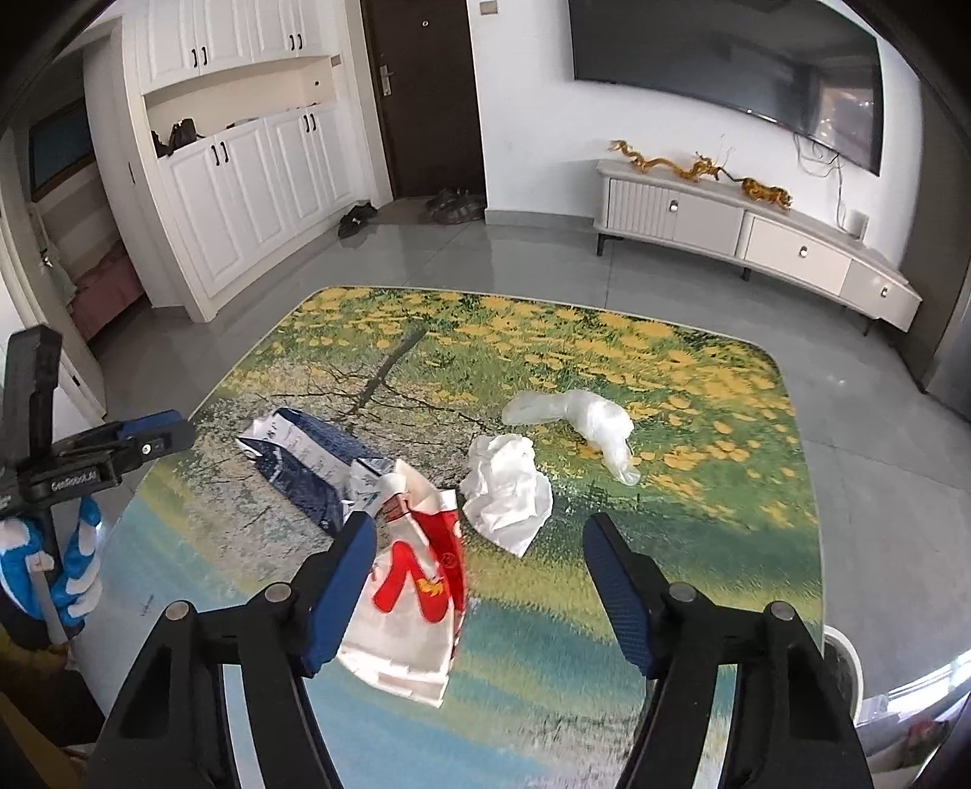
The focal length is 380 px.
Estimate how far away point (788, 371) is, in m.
0.943
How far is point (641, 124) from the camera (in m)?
1.141
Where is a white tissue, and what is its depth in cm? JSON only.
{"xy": [504, 488], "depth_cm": 21.8}
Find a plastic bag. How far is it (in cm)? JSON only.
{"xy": [595, 417], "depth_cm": 24.0}
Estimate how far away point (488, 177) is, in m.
1.650
